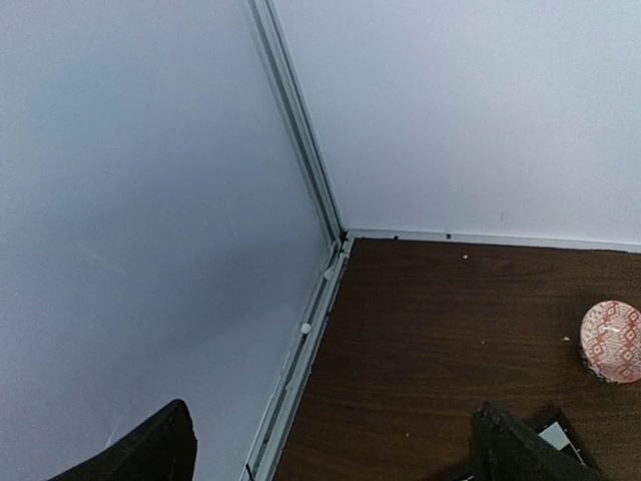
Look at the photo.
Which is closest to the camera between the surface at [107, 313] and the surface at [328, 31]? the surface at [107, 313]
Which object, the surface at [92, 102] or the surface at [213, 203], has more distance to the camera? the surface at [213, 203]
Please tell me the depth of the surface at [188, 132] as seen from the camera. 299 millimetres
